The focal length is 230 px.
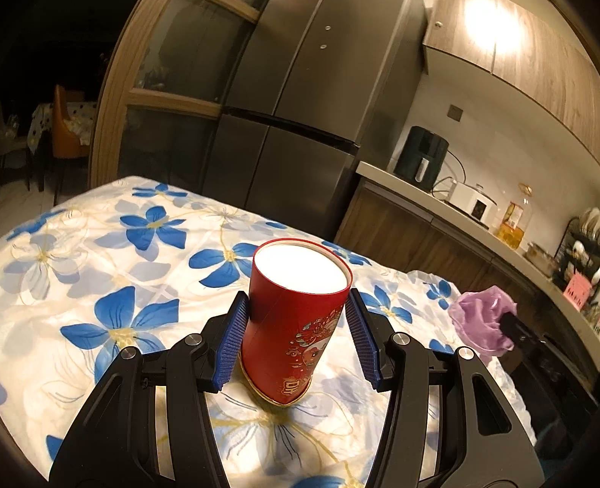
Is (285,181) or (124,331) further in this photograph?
(285,181)

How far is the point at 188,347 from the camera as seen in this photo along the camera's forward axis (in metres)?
0.069

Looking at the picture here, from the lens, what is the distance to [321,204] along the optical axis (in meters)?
0.812

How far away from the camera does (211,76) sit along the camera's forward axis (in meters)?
0.895

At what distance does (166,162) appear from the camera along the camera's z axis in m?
0.957

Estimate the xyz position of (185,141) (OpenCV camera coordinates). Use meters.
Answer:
(-0.577, -0.516, 0.980)

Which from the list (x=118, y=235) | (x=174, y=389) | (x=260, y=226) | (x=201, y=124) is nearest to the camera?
(x=174, y=389)

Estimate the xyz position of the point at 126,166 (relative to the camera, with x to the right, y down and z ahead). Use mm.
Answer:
(-773, -340, 771)

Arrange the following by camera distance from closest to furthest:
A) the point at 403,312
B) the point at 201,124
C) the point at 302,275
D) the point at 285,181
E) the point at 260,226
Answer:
the point at 302,275
the point at 403,312
the point at 260,226
the point at 285,181
the point at 201,124

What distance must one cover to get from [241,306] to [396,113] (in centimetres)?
116.4

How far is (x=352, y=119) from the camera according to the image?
2.227 ft

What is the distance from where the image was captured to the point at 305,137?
77.7 centimetres

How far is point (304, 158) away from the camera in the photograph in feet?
2.624

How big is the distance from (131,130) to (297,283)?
3.438 feet

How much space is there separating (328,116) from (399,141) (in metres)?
0.732

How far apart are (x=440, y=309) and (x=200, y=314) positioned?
41.3cm

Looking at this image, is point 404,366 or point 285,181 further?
point 285,181

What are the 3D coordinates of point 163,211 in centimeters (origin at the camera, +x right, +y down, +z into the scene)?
(-19.8, -4.7, 29.2)

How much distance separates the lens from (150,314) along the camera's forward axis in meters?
0.148

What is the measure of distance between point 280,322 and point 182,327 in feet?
0.337

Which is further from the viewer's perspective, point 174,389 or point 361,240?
point 361,240

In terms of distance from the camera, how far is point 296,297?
95 millimetres

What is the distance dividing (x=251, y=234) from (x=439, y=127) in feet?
4.363
